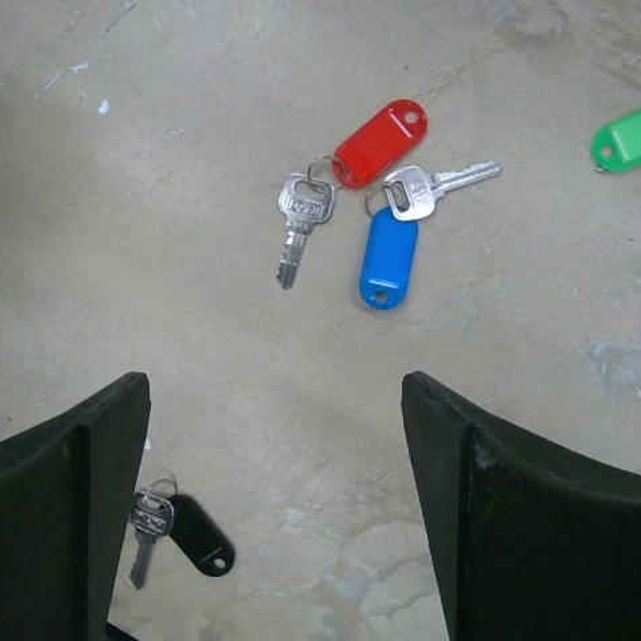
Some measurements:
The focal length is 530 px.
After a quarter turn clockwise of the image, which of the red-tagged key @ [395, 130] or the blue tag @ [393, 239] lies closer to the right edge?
the red-tagged key

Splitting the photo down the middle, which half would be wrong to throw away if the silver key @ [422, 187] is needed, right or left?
right

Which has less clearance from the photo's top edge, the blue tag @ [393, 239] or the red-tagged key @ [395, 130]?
the red-tagged key

